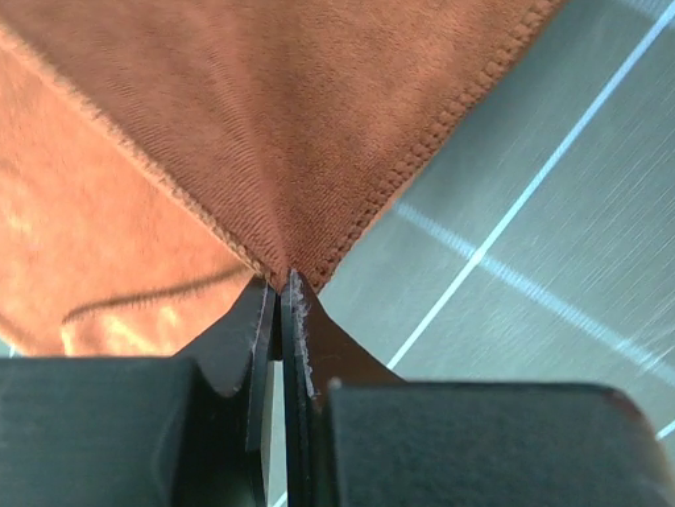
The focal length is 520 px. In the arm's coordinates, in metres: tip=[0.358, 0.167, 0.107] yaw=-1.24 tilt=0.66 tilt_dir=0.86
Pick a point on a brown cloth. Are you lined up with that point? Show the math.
Brown cloth: at (199, 20)
Where the gripper would land, going straight down: (357, 198)
Gap right in the image ≈ -0.053 m
Gap up in the image ≈ 0.073 m
Image right, in the arm's axes = (cos(yaw), sin(yaw)) = (cos(-1.24), sin(-1.24)) = (0.325, -0.946)
Image up, in the arm's axes = (-sin(yaw), cos(yaw)) = (0.946, 0.325)
Move = gap right · image right + gap up · image up = -0.053 · (0.325, -0.946) + 0.073 · (0.946, 0.325) = (0.052, 0.074) m
Goal = tip + move = (0.358, 0.167) + (0.052, 0.074) = (0.410, 0.241) m
Distance to move = √(0.052² + 0.074²) = 0.090 m
Lined up (within 0.02 m)? 0.090 ≥ 0.02, so no
